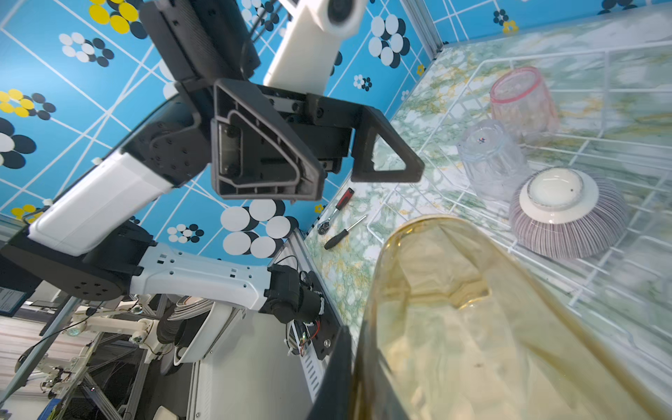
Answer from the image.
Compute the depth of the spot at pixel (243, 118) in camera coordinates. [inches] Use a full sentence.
The distance from the camera to the spot at pixel (243, 118) is 4.8 inches.
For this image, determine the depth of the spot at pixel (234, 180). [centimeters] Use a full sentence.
From the lens, the spot at pixel (234, 180) is about 14.1 centimeters away.
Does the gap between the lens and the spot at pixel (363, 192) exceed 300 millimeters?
yes
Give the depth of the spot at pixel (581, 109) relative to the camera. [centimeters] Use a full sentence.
From the viewpoint of this photo, the spot at pixel (581, 109) is 36.7 centimeters away.
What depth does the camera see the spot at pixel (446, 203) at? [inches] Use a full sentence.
The distance between the lens and the spot at pixel (446, 203) is 17.7 inches.
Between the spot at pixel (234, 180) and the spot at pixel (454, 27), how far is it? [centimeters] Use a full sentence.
The vector from the spot at pixel (454, 27) to the spot at pixel (234, 180) has a length of 79.8 centimeters.
